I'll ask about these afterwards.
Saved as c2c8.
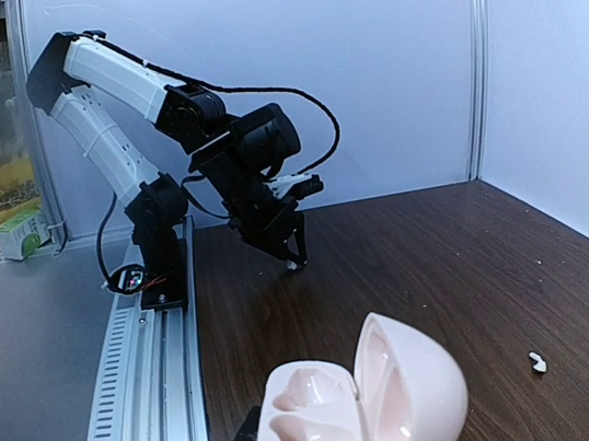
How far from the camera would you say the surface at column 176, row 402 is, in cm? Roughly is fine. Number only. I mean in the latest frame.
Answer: 34
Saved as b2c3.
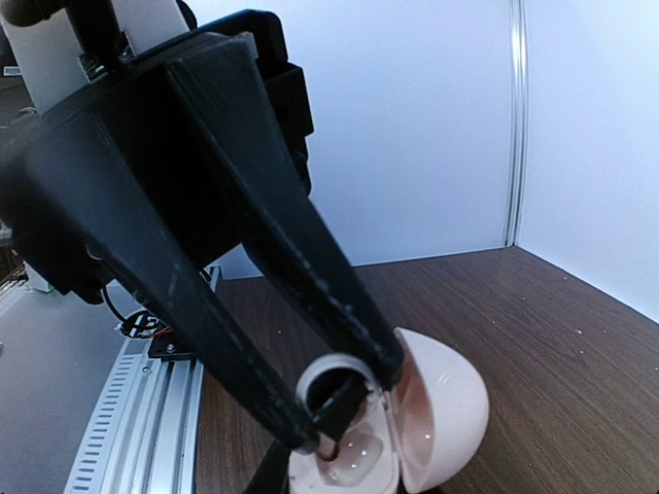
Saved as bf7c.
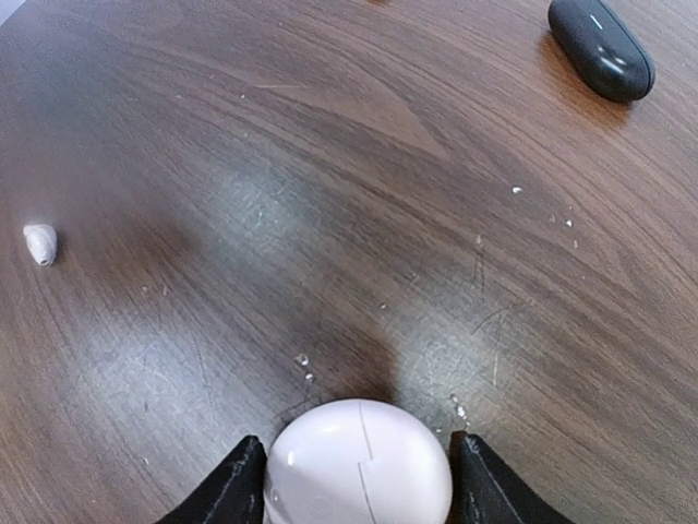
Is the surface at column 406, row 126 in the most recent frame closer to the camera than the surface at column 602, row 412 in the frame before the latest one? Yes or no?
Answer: yes
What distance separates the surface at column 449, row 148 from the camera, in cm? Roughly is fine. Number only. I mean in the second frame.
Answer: 74
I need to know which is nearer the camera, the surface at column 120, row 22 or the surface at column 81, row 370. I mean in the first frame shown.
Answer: surface at column 81, row 370
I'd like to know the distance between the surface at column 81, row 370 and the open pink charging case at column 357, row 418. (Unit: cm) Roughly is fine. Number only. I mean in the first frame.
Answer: 43
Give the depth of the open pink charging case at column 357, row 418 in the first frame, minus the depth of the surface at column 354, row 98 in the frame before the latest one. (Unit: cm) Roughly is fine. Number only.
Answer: -58
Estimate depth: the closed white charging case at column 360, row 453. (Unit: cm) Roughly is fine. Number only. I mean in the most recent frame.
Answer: 8
